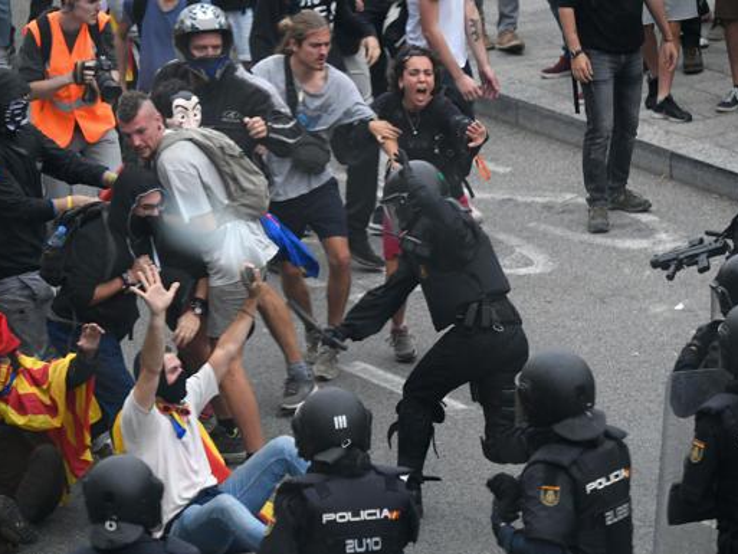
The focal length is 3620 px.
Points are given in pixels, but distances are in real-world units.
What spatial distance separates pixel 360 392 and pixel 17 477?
295 centimetres

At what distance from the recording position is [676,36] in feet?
83.3

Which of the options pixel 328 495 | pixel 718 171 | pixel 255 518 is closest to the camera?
pixel 328 495

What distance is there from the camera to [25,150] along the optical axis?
53.3 feet

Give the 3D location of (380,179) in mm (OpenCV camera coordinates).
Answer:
(74, -627, 23219)

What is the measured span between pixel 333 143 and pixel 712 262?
8.23 ft

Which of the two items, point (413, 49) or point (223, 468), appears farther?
point (413, 49)

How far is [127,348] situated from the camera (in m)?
19.1

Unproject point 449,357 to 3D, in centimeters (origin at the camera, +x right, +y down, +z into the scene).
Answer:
(32, 32, 1431)

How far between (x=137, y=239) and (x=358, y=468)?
4981 mm

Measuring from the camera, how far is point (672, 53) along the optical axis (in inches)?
861

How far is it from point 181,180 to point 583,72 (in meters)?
5.76

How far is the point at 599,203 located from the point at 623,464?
1045 centimetres

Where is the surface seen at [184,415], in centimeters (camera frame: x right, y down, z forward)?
(-68, 51, 1338)

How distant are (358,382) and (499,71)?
9.43m

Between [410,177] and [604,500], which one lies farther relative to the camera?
[410,177]

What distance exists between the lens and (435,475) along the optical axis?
15.9m

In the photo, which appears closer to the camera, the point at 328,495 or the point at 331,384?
the point at 328,495

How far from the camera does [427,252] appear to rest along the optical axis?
46.4ft

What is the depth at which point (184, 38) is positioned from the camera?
17671 mm

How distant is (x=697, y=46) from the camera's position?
1021 inches

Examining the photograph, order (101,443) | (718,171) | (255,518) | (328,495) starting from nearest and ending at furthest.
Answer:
(328,495)
(255,518)
(101,443)
(718,171)

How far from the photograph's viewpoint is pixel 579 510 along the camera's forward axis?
10.8 meters
